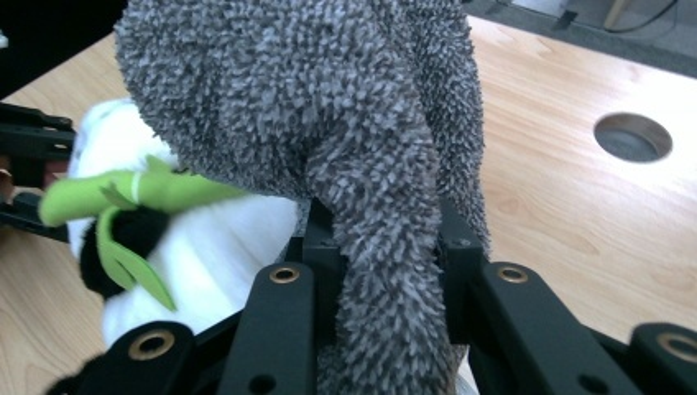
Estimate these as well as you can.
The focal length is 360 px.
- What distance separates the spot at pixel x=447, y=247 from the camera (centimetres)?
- 7.4 cm
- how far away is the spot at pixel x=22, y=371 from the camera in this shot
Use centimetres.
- 23.0 cm
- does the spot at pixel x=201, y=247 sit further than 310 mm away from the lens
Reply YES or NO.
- NO
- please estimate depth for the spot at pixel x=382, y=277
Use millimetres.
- 71 mm
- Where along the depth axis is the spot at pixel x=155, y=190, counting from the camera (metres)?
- 0.140 m
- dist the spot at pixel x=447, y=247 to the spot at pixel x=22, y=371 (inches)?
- 11.7 in
